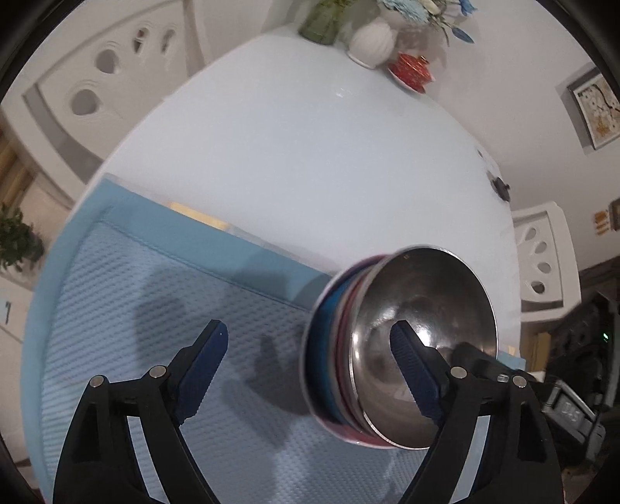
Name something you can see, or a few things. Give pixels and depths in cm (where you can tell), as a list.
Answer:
- white vase (371, 42)
- saucer (405, 81): 38.4 cm
- light blue textured mat (154, 330): 14.1 cm
- white table (310, 154): 24.5 cm

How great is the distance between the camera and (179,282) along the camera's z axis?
0.156 meters

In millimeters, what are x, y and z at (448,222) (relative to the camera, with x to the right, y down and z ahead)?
(213, -59, 310)

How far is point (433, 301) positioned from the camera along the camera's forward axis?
155mm

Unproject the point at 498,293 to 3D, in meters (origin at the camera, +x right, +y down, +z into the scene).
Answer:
(0.351, 0.057, 0.330)

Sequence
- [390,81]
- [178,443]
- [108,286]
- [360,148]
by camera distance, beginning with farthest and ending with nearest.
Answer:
[390,81], [360,148], [108,286], [178,443]

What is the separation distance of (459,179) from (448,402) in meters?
0.444

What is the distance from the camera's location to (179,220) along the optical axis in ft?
0.545

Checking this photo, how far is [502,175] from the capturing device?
1.779 feet

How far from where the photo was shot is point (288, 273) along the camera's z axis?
0.617ft

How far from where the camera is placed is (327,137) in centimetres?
26.4

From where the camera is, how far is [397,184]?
0.285 m

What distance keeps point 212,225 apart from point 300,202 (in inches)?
3.41

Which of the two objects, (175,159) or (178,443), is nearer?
(178,443)

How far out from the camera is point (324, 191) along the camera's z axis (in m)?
0.238

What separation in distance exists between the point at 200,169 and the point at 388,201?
21.0 centimetres

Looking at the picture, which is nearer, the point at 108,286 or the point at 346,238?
the point at 108,286

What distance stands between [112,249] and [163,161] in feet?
0.317
